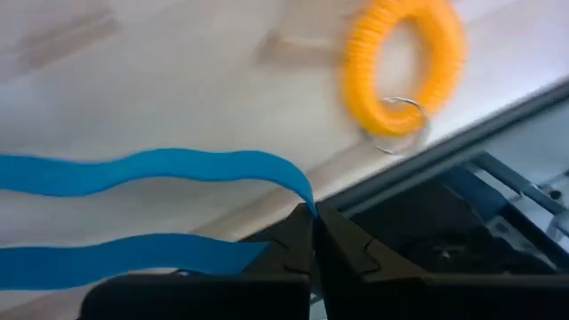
Query: Camera-to-point 238,204 range, in m?
Result: 0.124 metres
Query: Point 519,68 — depth, in m?
Result: 0.125 metres
Query: Depth-wise, which is further back, point 334,108 or point 443,196?
Result: point 443,196
Query: How far from the camera would you say point 231,34 is, in m?
Result: 0.086 metres
Query: Report the depth value at point 36,154. In m, please.
Result: 0.090 metres
Query: How far is it from point 334,108 over to point 36,154, in m?
Result: 0.101 metres
Query: Along the viewing direction, how far away is point 239,148, in m?
Result: 0.108 metres
